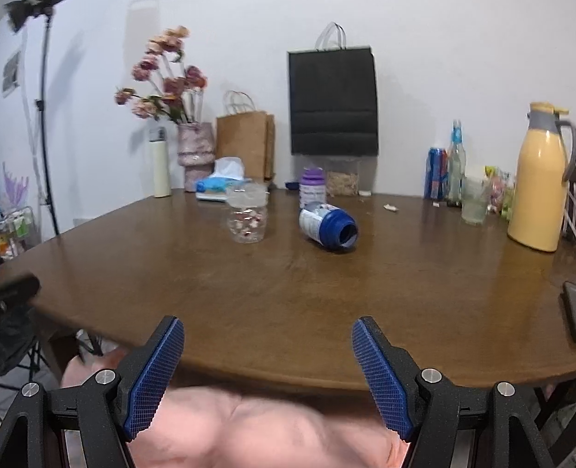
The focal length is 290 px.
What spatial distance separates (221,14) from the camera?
78.6 cm

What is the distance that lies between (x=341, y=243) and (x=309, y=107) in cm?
49.7

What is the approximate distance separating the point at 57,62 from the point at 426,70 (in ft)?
5.889

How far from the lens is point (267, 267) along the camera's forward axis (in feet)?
1.263

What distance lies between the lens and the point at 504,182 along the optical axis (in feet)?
2.312

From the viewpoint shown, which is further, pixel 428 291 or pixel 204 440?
pixel 428 291

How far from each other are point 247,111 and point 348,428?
3.050 feet

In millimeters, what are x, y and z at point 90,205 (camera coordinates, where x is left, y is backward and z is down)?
(1012, -1199, -156)

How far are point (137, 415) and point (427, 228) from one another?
60.3 centimetres

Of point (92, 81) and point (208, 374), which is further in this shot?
point (92, 81)

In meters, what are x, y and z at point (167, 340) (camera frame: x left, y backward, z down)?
(0.042, -0.088, 0.037)

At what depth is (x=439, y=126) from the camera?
77.9 cm

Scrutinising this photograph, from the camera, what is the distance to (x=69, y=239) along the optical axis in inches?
19.37

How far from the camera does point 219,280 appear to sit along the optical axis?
34.6 centimetres

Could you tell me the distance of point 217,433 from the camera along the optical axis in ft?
0.572

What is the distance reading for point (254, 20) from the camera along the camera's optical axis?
0.777 meters

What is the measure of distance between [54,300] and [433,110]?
104.2cm

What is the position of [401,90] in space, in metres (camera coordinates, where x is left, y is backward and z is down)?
(-0.366, -0.772, -0.457)

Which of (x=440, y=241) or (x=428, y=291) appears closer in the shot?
(x=428, y=291)

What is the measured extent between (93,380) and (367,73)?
82.5cm

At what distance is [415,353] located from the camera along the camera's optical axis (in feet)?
0.711

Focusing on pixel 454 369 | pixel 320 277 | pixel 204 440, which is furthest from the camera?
pixel 320 277

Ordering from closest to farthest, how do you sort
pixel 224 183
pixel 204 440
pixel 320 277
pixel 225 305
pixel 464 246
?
pixel 204 440 → pixel 225 305 → pixel 320 277 → pixel 464 246 → pixel 224 183
